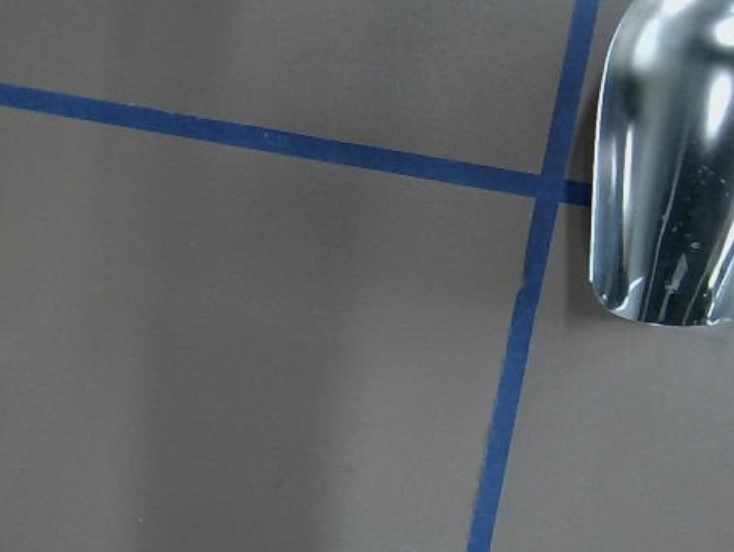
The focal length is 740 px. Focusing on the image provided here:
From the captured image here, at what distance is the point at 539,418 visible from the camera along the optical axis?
323mm

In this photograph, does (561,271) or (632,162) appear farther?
(561,271)

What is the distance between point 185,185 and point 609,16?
196mm

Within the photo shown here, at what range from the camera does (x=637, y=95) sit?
29.6 cm

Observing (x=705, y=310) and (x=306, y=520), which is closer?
(x=705, y=310)

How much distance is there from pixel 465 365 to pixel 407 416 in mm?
34

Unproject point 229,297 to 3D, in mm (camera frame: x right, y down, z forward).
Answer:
(-61, 10, 328)

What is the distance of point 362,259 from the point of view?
32.5cm

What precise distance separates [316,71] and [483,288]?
4.68 inches

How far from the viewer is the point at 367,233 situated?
32.5 cm

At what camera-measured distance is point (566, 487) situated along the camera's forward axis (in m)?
0.32

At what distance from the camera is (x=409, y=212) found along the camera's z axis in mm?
324

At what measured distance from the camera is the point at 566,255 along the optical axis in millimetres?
322

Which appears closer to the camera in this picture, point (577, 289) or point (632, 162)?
point (632, 162)

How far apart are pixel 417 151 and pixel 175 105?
0.357 feet

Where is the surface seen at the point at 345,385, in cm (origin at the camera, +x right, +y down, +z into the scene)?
(-1.0, 4.9, 32.6)

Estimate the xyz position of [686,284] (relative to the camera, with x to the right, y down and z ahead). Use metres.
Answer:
(0.129, 0.004, 0.303)

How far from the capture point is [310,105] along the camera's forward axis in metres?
0.33

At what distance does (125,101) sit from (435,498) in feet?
0.73

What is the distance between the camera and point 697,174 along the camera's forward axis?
0.973 feet
